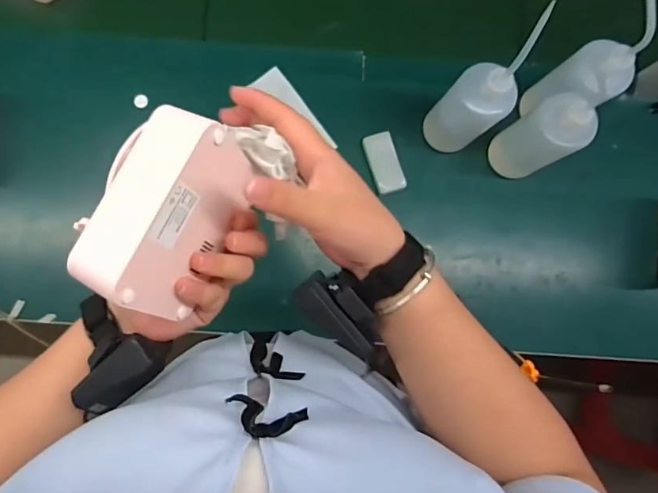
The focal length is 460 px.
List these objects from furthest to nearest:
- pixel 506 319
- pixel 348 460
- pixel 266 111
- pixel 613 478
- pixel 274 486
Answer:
pixel 613 478
pixel 506 319
pixel 266 111
pixel 348 460
pixel 274 486

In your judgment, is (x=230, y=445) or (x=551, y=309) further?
(x=551, y=309)

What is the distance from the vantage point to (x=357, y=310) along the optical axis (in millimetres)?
344

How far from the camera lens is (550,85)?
0.67 meters

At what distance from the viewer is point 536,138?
0.62m

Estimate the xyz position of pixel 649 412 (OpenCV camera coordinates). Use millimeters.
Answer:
(791, 417, 1253)

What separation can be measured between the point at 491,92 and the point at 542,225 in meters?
0.25

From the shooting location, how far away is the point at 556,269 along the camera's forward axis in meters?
0.73

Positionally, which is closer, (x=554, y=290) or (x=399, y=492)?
(x=399, y=492)

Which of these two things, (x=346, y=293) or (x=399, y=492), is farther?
(x=346, y=293)

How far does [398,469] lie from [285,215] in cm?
16.5

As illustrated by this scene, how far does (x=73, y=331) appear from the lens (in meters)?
0.35

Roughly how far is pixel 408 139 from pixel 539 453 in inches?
19.35

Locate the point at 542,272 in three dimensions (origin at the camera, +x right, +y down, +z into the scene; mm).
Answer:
(308, 39, 718)

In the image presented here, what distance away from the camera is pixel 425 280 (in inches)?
13.54

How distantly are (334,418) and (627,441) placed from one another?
4.304 ft

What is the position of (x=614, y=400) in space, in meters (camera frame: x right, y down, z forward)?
(0.742, 0.406, 1.310)

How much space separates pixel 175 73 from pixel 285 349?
19.18 inches

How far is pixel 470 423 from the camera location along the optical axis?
349mm

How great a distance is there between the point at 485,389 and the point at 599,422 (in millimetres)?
1240

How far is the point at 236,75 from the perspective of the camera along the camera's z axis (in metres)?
0.69

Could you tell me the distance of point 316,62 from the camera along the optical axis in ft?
2.34

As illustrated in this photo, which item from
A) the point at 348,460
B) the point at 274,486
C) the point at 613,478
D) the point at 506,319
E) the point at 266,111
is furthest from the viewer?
the point at 613,478
